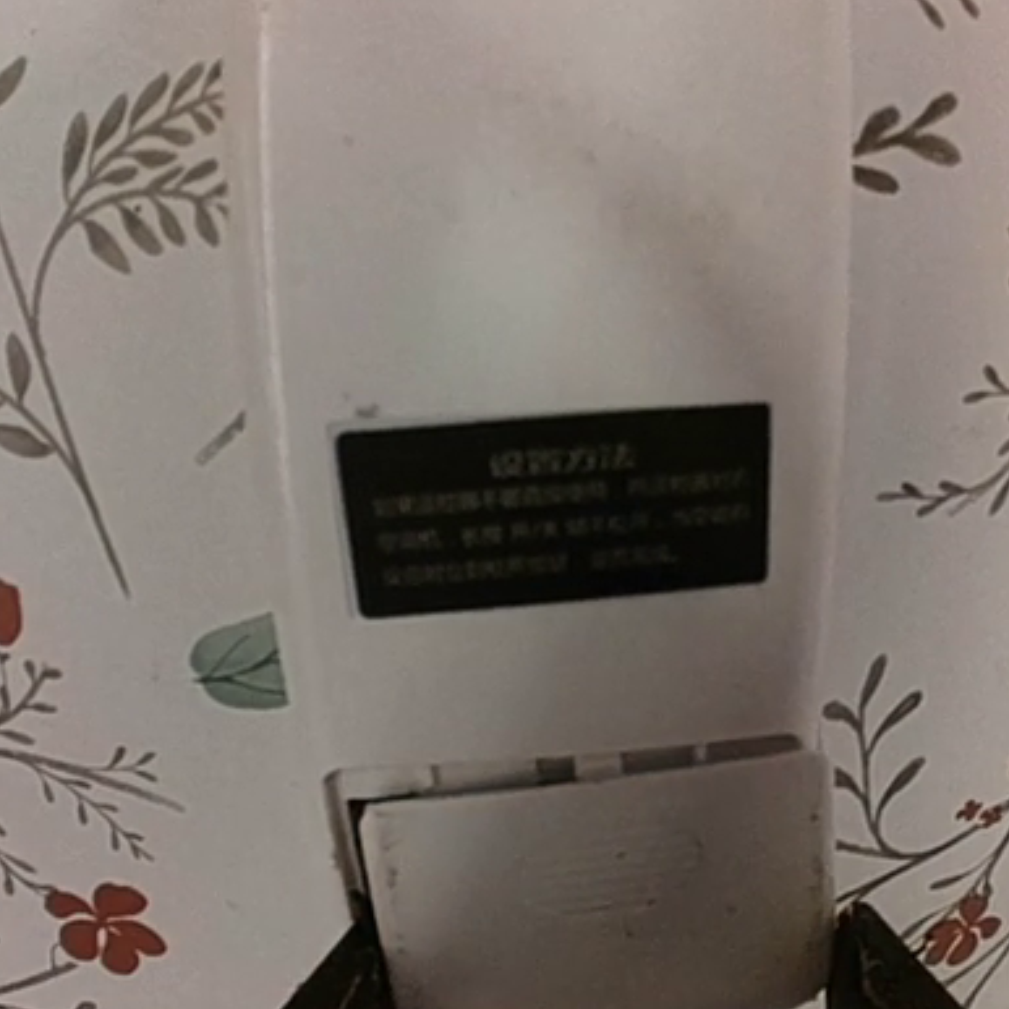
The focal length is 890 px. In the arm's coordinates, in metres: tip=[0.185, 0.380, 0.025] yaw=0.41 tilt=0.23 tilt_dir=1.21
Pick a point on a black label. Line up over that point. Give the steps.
Black label: pixel (542, 511)
Where the gripper would land: (614, 949)
Offset right in the picture ≈ -0.006 m
Offset up in the picture ≈ 0.054 m
Picture right, in the arm's axes = (cos(yaw), sin(yaw)) = (cos(0.41), sin(0.41)) = (0.917, 0.399)
Picture up, in the arm's axes = (-sin(yaw), cos(yaw)) = (-0.399, 0.917)
Move = offset right * picture right + offset up * picture up = -0.006 * (0.917, 0.399) + 0.054 * (-0.399, 0.917) = (-0.027, 0.047) m
Goal = tip + move = (0.185, 0.380) + (-0.027, 0.047) = (0.158, 0.427) m
Distance to move = sqrt((-0.027)^2 + 0.047^2) = 0.054 m
Already lined up (within 0.02 m)? 0.054 >= 0.02, so no
